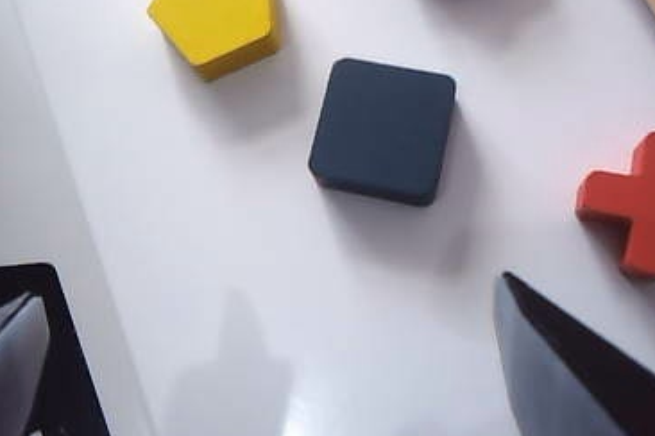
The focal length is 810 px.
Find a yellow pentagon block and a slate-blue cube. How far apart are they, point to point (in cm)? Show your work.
Yellow pentagon block: at (215, 8), depth ≈ 22.1 cm
Slate-blue cube: at (385, 115), depth ≈ 20.7 cm
Offset across the image ≈ 5.4 cm
Depth offset = 22.1 - 20.7 = 1.4 cm
Straight-line distance = √(offset across the image² + depth offset²) = √(5.4² + 1.4²) = 5.6 cm
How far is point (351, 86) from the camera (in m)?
0.211
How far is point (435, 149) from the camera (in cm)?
20.3
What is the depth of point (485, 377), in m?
0.208
